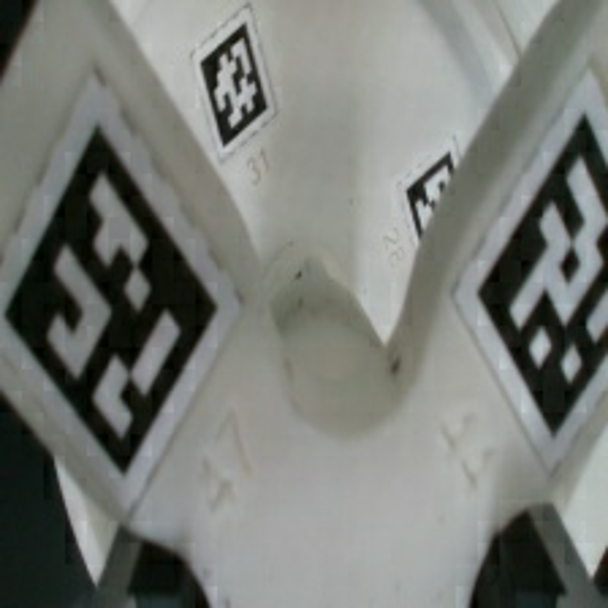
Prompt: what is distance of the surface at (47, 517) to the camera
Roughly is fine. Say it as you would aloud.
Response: eighteen centimetres

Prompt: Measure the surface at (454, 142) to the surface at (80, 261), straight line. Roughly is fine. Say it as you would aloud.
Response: fifteen centimetres

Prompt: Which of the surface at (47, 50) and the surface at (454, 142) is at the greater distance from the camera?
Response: the surface at (454, 142)

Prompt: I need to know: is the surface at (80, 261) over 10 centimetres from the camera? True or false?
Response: false

